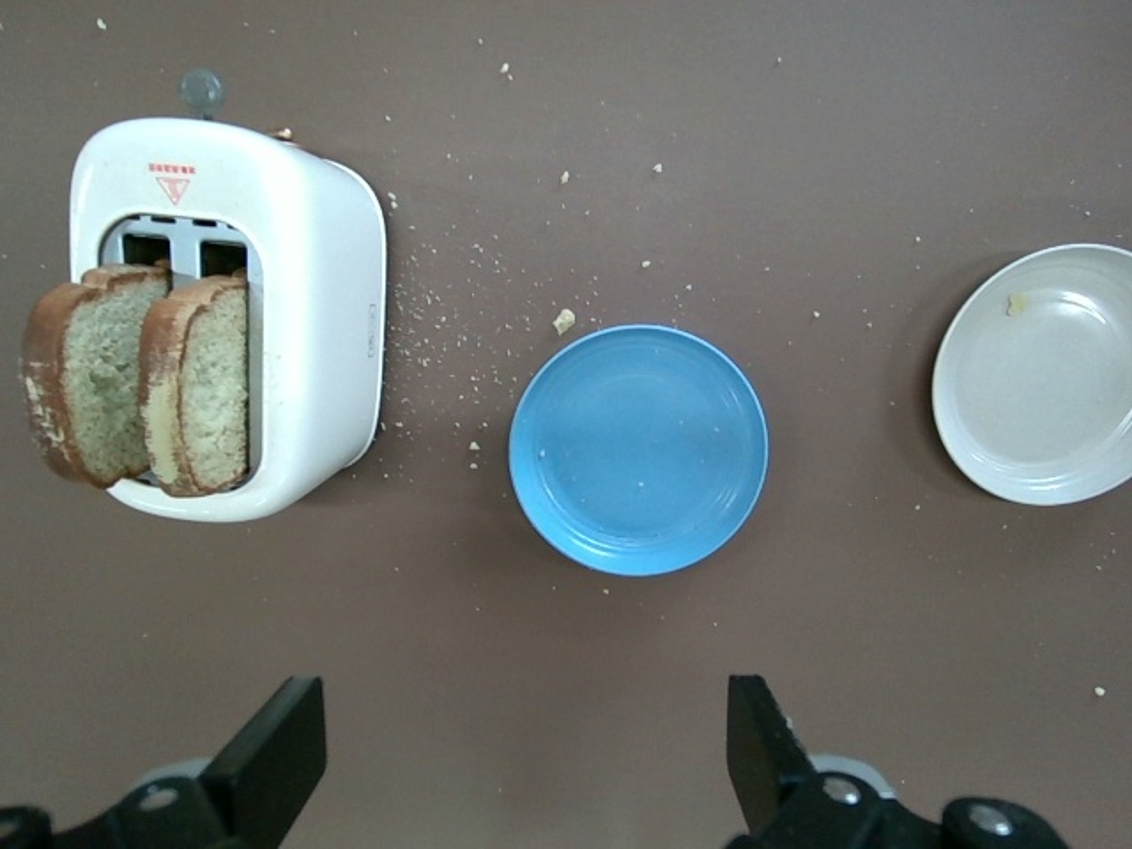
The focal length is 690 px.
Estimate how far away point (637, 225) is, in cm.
51.1
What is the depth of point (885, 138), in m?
0.50
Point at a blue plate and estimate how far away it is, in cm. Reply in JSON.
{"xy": [639, 448], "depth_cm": 54.2}
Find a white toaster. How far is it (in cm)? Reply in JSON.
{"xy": [319, 319], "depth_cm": 38.9}
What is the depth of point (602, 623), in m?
0.58
